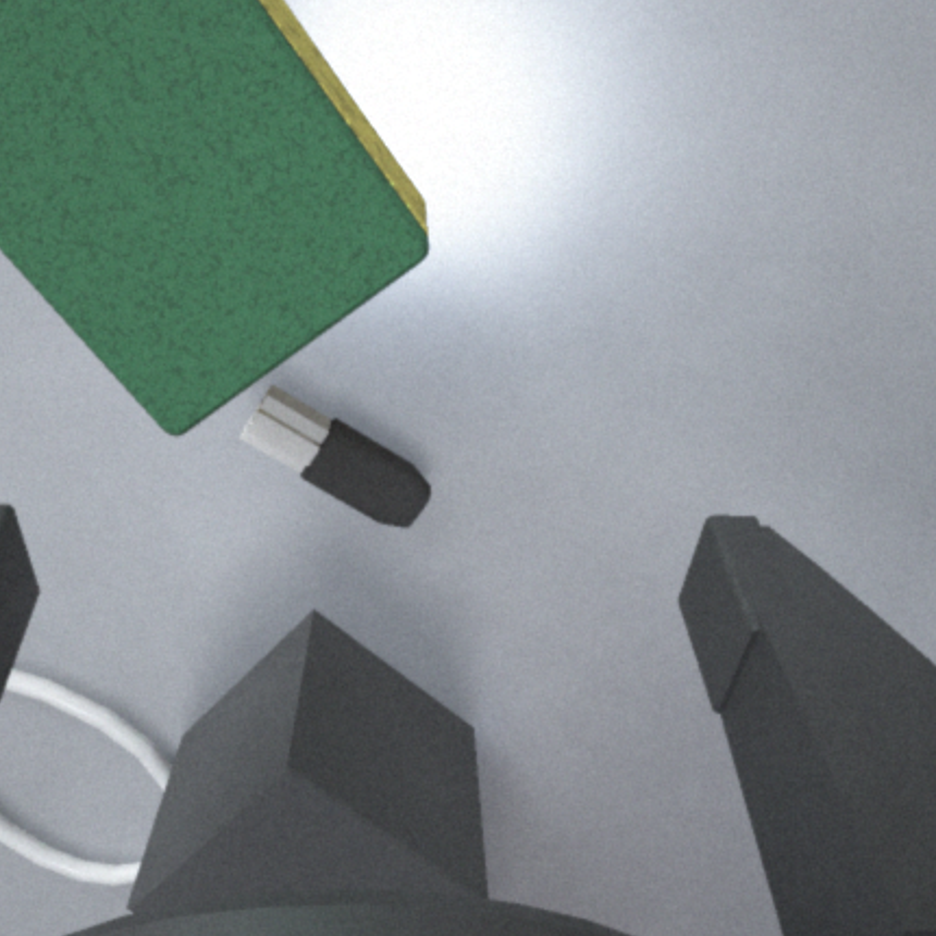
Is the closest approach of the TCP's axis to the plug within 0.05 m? Yep
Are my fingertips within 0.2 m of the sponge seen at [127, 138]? Yep
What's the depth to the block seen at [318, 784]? 0.178 m
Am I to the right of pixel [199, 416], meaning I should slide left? Yep
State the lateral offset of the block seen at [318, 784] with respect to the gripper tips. 0.009 m left
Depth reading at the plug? 0.194 m
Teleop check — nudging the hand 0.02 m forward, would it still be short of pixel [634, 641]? Yep
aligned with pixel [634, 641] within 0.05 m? Nope
